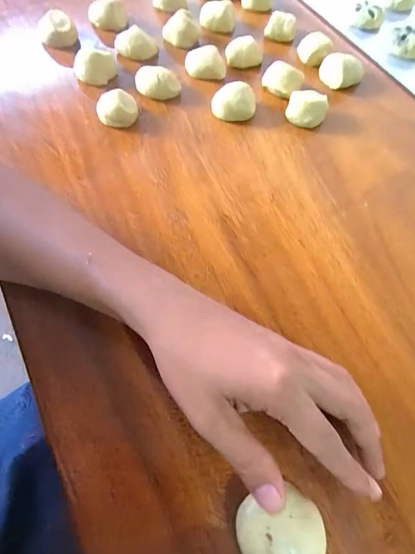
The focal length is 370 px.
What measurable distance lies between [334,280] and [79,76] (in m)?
0.362

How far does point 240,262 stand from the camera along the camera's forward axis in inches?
12.42

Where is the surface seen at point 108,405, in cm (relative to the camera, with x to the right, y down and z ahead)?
(-7.0, 9.0, 26.0)

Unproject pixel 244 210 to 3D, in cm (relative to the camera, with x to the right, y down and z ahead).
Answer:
(3.5, -6.2, 34.5)

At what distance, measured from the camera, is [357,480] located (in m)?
0.206

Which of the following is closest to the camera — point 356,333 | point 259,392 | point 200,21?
point 259,392

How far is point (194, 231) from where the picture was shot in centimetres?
33.3

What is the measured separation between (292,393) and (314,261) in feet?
0.486

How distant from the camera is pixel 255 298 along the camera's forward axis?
30.5 centimetres

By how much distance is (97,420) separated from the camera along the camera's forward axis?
0.253 metres

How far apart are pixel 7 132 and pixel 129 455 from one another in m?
0.338

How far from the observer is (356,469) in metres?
0.206

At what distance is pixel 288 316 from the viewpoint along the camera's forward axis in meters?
0.300

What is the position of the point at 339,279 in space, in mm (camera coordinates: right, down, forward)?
(111, 2, 310)

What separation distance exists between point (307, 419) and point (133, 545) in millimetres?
132

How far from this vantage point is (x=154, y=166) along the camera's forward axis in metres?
0.365

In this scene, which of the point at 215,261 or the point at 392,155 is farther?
the point at 392,155

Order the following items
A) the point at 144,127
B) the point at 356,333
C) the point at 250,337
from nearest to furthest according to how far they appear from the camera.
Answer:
the point at 250,337
the point at 356,333
the point at 144,127

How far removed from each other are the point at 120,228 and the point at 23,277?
9.5cm

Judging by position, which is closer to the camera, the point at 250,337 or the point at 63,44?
the point at 250,337

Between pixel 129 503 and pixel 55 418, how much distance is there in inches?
2.91

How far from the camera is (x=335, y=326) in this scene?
29.3cm
